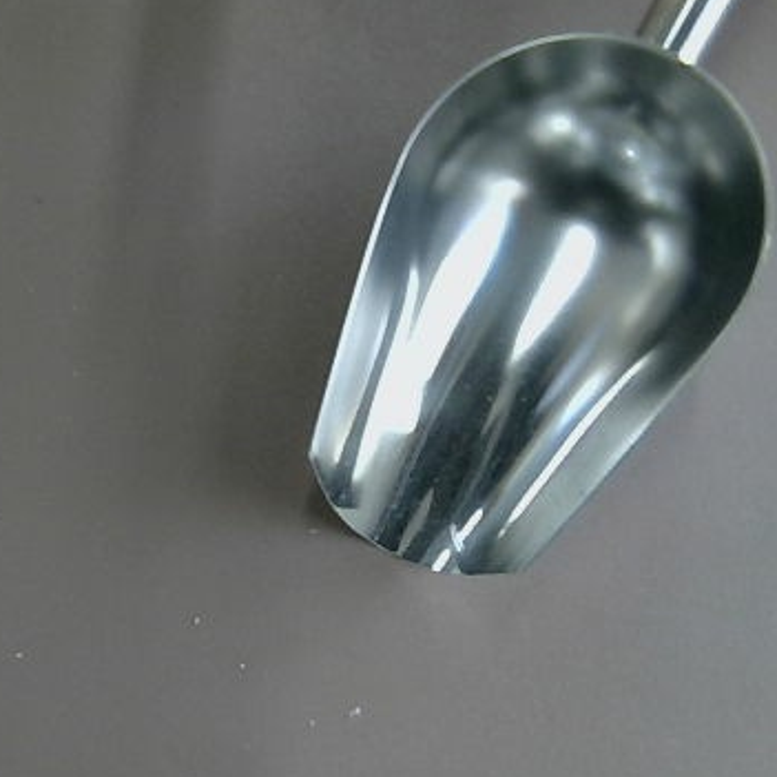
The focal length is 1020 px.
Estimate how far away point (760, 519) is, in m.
0.30
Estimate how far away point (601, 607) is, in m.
0.30
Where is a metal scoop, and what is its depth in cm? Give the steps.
Location: (563, 251)
Edge pixels: (387, 191), (722, 325)
Apparent size = √((722 - 387)² + (325 - 191)²) = 361 px
Real size ≈ 9.4 cm
Distance = focal length × real size / apparent size = 1020 × 9.4 / 361 = 26.6 cm
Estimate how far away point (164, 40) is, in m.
0.31
